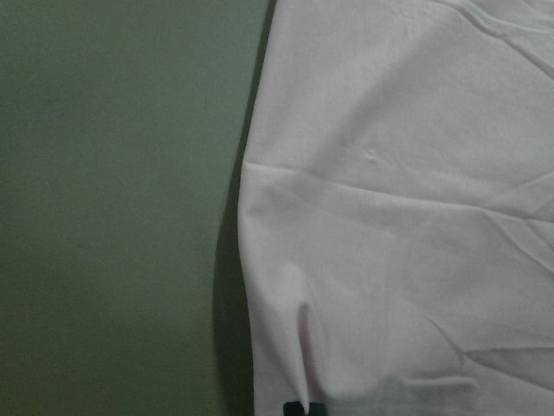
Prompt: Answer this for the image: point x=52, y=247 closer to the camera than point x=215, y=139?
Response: yep

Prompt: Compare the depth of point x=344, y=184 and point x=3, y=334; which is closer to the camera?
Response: point x=3, y=334

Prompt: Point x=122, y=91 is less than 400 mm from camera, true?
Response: yep

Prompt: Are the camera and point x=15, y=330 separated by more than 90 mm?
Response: yep

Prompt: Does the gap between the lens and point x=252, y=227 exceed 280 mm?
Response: nope

